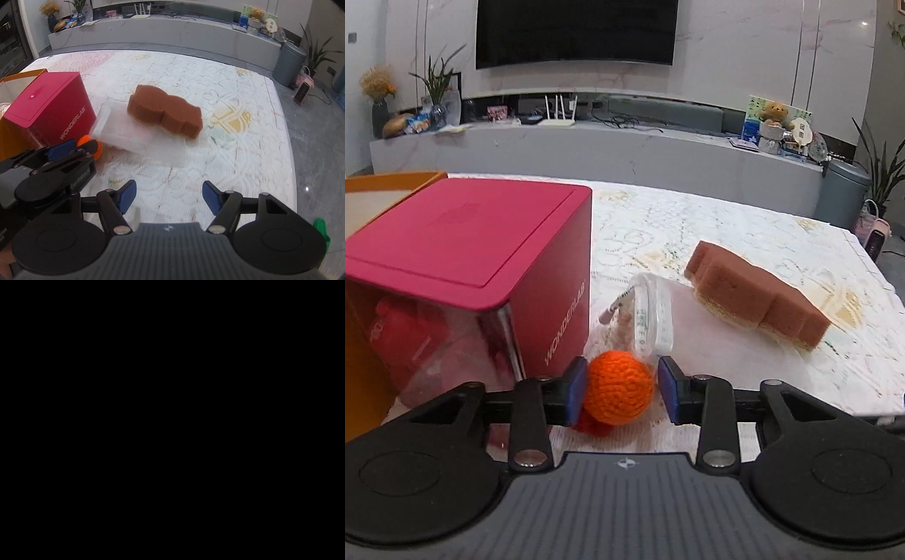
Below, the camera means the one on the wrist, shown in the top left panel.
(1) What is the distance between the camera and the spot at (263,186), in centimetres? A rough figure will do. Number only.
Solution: 22
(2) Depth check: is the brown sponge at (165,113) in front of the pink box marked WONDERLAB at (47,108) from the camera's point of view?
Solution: No.
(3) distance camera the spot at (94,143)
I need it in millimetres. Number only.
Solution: 193
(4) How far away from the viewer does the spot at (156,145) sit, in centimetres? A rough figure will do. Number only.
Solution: 24
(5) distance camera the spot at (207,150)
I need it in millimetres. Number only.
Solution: 258
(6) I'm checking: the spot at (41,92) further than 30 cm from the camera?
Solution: No.
